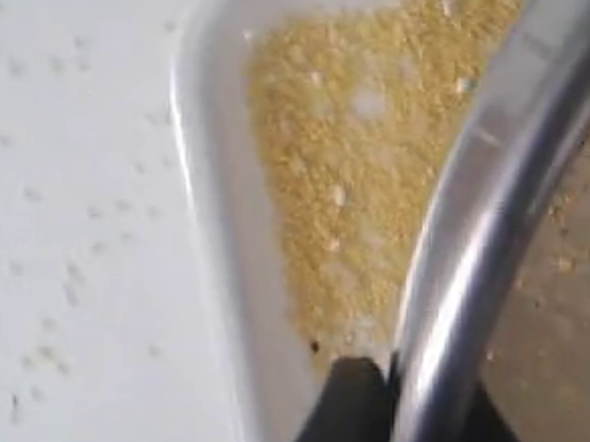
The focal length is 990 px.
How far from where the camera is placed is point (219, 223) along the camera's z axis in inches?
8.30

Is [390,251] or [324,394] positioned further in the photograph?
[390,251]

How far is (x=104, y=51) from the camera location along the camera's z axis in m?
0.208

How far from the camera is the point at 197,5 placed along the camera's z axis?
0.655ft

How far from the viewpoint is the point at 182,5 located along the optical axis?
20.5 cm

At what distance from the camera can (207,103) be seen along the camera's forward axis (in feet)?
0.672

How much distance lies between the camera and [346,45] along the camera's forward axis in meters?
0.205

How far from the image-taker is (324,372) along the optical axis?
0.219 m

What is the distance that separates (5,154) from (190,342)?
0.180 ft

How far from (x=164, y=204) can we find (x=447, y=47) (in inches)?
2.69

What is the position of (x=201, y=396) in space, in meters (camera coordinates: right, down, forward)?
(-0.020, 0.038, 0.221)

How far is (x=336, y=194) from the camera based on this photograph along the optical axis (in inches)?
8.33

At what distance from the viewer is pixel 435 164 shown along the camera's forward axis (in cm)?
21.0

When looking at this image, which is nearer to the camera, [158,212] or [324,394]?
[324,394]

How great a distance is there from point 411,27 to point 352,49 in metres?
0.013

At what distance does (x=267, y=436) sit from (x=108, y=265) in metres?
0.051

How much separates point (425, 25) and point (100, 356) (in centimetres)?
9.9

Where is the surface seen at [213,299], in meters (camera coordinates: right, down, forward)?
(-0.017, 0.017, 0.214)

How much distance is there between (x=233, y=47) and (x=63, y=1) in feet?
0.116

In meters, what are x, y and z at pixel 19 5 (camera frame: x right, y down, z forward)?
(-0.055, -0.044, 0.206)
